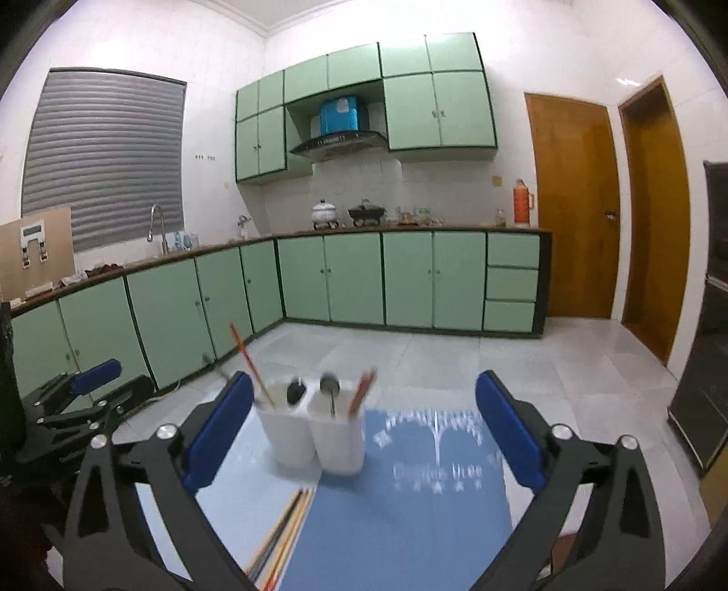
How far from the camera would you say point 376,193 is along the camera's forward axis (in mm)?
2382

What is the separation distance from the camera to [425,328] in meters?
2.019

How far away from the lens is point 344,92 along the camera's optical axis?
6.083 feet

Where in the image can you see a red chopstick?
(250,362)

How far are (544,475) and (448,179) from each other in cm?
242.0

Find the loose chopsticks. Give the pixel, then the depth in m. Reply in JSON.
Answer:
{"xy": [280, 527], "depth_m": 0.251}

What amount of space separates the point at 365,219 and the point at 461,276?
90.1 centimetres

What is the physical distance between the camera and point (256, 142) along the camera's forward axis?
7.123 feet

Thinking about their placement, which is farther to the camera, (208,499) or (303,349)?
(303,349)

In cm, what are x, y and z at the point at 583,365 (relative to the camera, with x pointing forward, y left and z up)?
(131.4, -136.3, -42.2)

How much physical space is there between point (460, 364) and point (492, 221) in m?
1.267

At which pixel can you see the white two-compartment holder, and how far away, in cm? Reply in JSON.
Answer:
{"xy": [318, 436], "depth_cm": 33.0}

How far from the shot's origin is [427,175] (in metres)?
2.189

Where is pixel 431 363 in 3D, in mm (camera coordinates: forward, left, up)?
(1612, -395, -394)

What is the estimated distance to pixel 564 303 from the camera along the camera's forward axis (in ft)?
6.717

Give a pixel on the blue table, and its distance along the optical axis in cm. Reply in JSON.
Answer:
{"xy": [409, 522], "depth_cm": 26.0}

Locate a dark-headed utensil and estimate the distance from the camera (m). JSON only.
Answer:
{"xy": [296, 390], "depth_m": 0.380}

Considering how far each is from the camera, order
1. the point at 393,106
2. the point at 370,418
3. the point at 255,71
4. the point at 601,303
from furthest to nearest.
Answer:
the point at 255,71 → the point at 601,303 → the point at 393,106 → the point at 370,418

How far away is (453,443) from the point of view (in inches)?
15.44

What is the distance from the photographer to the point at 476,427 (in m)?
0.419

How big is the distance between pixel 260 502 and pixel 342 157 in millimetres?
2646

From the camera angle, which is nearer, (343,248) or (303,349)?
(303,349)
